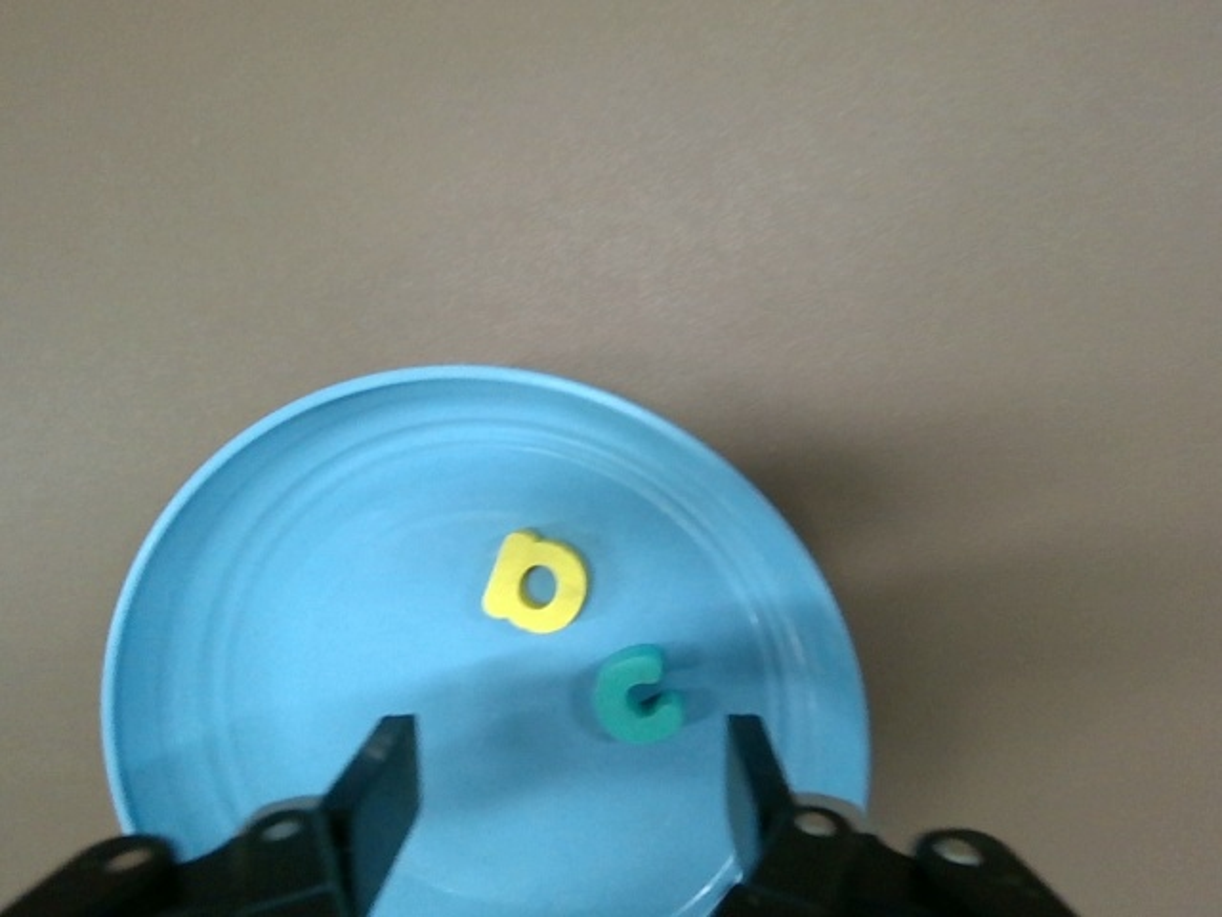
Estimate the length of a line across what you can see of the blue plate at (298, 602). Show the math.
Real size ≈ 18.6 cm
Opposite edges: (109, 641), (848, 641)
Size in the image = 848 - 109 = 739 px
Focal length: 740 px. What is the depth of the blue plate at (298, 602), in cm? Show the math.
Distance = focal length × real size / size in the image = 740 × 18.6 / 739 = 18.6 cm
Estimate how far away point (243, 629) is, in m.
0.20
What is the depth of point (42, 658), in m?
0.22
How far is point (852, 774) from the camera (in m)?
0.18
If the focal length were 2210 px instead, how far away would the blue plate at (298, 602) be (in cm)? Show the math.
Distance = focal length × real size / size in the image = 2210 × 18.6 / 739 = 55.6 cm
